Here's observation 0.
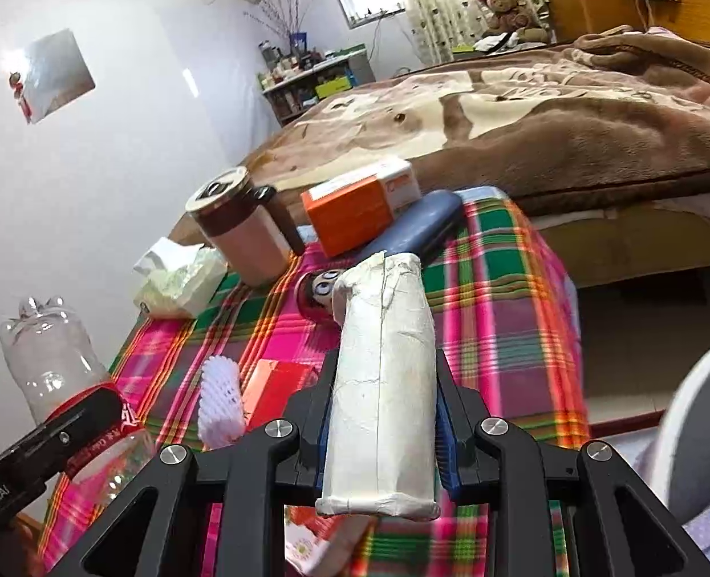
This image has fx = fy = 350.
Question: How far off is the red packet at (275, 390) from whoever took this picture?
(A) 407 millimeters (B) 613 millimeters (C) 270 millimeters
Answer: C

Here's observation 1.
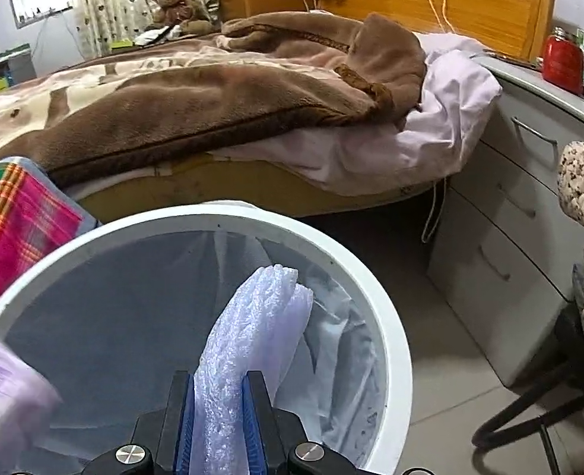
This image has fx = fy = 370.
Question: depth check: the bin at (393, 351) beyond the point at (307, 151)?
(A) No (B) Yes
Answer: A

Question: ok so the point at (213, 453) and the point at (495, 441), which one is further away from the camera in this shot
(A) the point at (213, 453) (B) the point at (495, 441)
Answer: B

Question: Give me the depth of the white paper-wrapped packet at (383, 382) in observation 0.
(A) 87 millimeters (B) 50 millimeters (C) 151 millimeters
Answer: A

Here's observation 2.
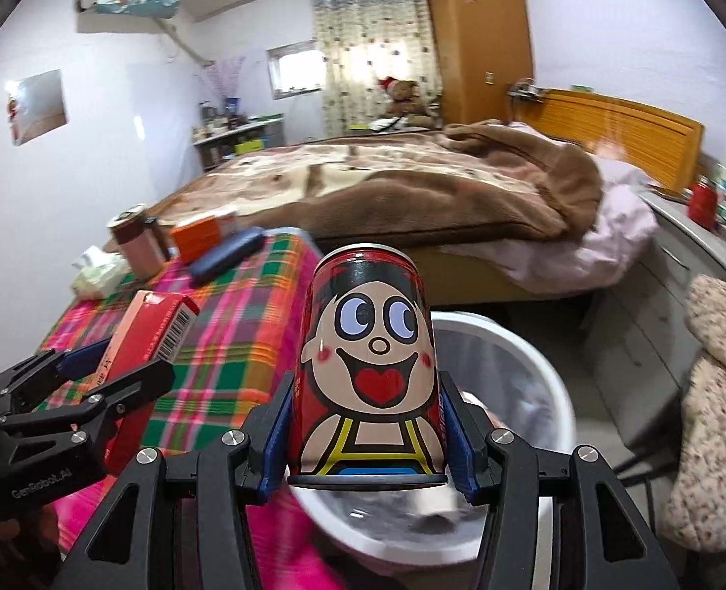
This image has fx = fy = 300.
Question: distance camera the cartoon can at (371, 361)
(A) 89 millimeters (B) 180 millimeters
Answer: A

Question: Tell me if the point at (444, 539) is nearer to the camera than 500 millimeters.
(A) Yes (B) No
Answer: A

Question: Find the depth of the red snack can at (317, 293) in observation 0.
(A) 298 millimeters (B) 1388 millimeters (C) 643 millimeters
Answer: A

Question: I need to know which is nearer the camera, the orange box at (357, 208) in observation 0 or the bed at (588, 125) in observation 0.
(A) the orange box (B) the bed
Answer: A

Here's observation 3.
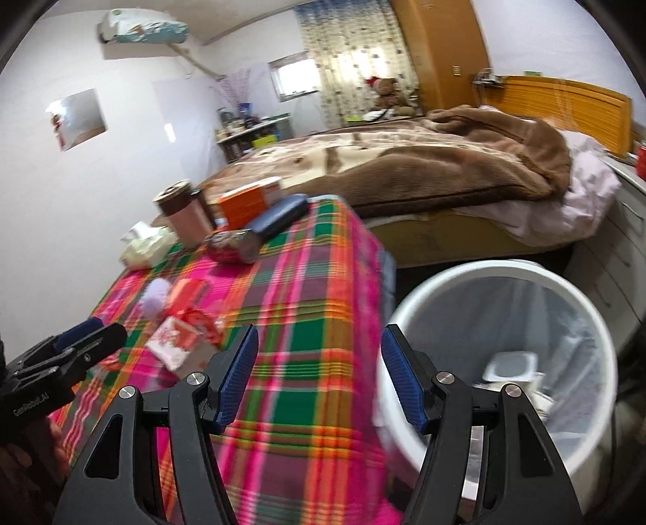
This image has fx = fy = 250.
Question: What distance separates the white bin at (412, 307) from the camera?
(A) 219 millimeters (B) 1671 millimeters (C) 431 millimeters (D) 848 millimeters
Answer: A

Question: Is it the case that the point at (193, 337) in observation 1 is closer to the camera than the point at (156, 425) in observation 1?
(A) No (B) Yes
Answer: A

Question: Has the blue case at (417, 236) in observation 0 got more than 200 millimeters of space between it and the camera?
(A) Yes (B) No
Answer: A

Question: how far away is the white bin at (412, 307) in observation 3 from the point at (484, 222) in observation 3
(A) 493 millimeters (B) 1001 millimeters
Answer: A

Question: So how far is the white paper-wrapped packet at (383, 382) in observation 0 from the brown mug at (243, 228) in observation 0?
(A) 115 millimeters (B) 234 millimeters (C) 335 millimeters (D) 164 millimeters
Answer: C

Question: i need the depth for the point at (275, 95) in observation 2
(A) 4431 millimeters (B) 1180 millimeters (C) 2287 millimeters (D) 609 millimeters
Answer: C

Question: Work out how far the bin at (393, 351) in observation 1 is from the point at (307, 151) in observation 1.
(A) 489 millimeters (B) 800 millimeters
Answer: A

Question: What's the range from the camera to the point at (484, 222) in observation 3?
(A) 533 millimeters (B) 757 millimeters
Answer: A

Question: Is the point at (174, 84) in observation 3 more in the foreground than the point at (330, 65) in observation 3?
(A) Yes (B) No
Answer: A

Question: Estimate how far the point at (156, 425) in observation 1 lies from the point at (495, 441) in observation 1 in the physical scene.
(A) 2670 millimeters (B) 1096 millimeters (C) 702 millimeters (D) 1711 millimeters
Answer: C

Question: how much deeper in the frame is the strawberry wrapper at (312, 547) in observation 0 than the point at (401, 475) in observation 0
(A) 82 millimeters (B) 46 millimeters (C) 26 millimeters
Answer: A

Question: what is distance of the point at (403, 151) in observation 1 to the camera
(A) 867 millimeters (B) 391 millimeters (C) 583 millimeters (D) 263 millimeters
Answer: C

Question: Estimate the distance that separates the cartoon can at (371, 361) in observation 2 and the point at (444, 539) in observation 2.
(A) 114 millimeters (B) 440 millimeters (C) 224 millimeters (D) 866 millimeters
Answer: C

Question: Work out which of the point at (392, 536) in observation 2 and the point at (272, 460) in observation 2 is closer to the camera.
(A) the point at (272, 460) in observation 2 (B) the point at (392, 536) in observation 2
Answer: A

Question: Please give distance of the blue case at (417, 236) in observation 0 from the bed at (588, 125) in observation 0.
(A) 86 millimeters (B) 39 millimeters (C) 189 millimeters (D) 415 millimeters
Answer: D

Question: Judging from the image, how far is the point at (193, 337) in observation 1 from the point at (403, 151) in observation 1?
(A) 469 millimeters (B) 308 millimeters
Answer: A

